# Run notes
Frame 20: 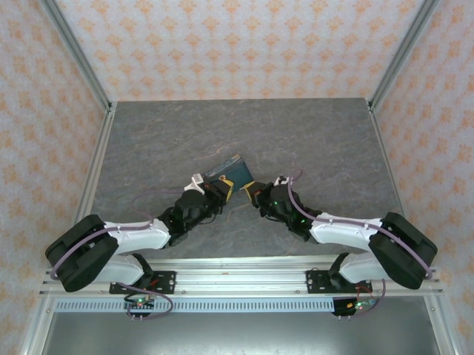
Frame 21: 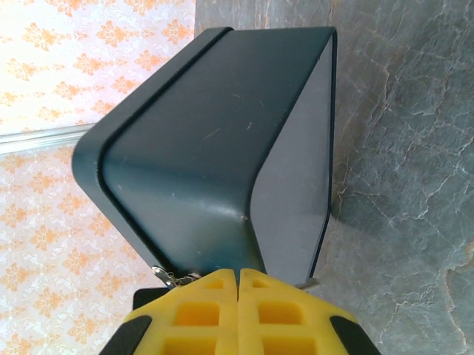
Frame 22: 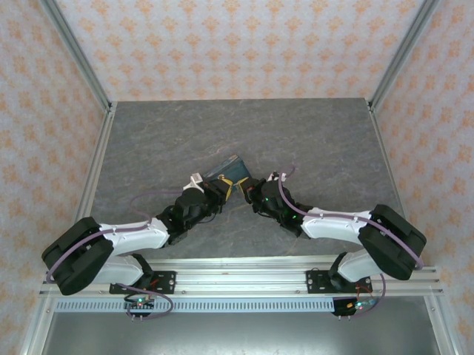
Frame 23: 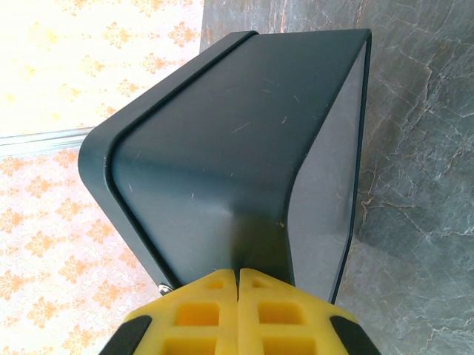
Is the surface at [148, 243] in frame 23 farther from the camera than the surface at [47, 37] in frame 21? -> no
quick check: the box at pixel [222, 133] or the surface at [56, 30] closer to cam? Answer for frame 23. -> the box at pixel [222, 133]
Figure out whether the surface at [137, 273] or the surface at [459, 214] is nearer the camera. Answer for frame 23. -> the surface at [459, 214]
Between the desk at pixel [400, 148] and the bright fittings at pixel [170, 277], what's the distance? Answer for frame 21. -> 15.4 cm
